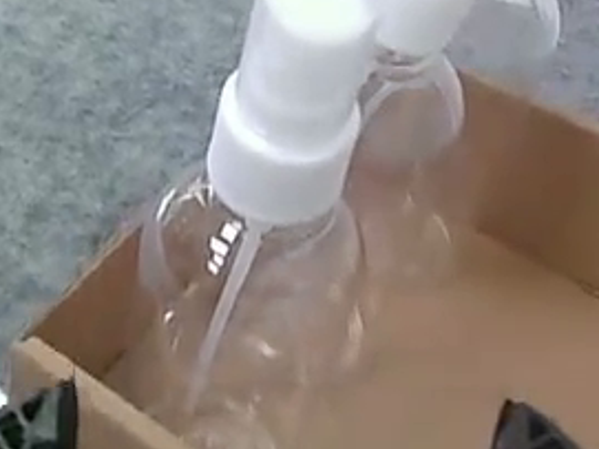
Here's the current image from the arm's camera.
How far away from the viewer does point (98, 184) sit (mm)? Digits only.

299

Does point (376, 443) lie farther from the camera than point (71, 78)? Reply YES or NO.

NO.

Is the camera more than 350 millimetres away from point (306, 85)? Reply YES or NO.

NO.

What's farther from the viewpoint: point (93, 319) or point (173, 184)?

point (173, 184)

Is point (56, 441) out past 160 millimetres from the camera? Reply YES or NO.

NO.

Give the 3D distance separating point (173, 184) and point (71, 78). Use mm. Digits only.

57

